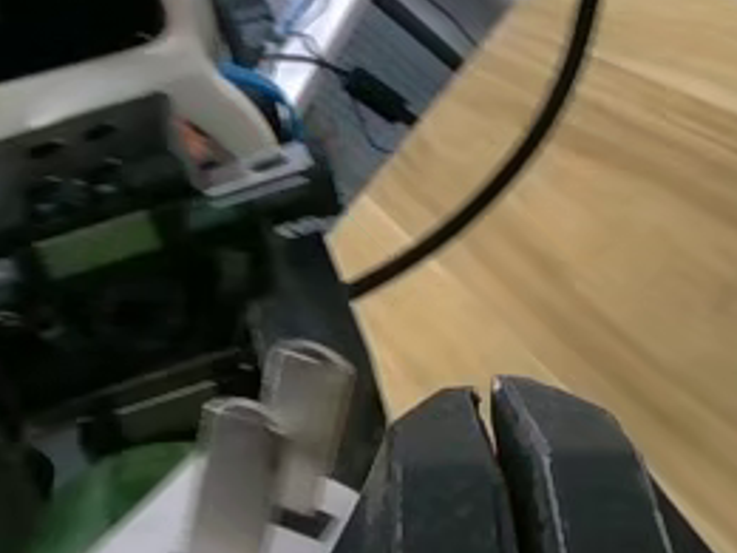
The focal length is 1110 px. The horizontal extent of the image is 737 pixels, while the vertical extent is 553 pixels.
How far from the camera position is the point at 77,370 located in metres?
0.196

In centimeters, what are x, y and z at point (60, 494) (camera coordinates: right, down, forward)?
(-5.2, 3.7, 18.9)

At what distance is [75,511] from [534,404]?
115 millimetres

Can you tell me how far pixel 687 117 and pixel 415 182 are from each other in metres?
0.193

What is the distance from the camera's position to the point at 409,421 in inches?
3.43

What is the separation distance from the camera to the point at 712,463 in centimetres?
38.0

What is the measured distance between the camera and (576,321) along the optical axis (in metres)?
0.473

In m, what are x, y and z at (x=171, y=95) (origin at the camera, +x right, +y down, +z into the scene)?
(-0.032, -0.030, 0.184)

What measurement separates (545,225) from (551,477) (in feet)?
1.507

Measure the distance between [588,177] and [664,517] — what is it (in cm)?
46.5

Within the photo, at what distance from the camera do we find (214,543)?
0.335 feet

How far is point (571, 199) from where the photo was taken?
0.525m

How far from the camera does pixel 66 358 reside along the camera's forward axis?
0.640 feet

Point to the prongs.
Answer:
[242,492]

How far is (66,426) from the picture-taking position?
0.196 m
